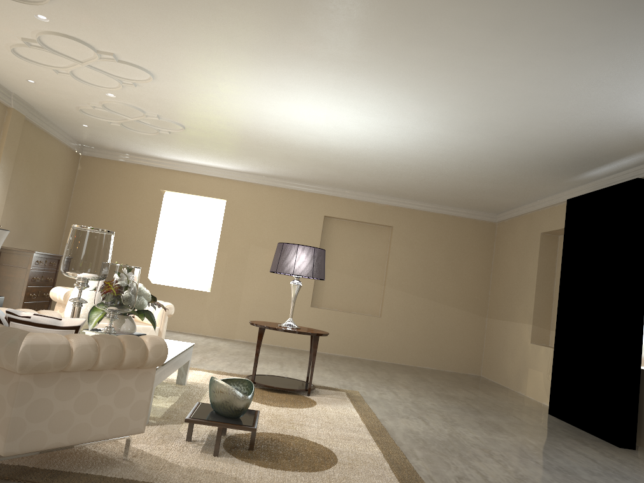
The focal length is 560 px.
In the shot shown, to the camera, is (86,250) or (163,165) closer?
(86,250)

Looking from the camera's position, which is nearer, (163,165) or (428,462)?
(428,462)

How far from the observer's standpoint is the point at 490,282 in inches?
328

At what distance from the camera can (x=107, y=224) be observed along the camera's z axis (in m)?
8.00

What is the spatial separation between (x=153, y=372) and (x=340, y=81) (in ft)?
8.44

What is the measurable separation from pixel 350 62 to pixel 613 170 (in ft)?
10.0

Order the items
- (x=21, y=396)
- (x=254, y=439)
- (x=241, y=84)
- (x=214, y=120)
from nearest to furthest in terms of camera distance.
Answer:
(x=21, y=396), (x=254, y=439), (x=241, y=84), (x=214, y=120)

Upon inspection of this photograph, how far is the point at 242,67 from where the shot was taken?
13.4ft

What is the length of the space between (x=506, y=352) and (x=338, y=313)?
2.32 m

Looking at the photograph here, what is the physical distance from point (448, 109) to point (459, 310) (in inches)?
179

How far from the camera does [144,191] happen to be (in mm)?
8081

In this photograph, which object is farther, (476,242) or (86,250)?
(476,242)

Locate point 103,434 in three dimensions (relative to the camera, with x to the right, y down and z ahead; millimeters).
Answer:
(-826, 729, 2171)

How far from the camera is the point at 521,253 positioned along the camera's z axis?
7.39 metres

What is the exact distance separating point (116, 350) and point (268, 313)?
19.6ft

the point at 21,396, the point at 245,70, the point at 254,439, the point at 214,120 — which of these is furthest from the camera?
the point at 214,120

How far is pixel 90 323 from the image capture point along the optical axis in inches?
143

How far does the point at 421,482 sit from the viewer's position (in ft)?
9.04

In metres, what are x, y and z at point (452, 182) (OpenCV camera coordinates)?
(1.57, -0.71, 6.79)

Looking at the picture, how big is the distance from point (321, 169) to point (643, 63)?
440 cm

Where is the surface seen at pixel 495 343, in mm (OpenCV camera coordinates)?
(2385, 1404, 7846)

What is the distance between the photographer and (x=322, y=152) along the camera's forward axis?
626 cm

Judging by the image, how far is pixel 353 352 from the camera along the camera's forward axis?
26.6 ft
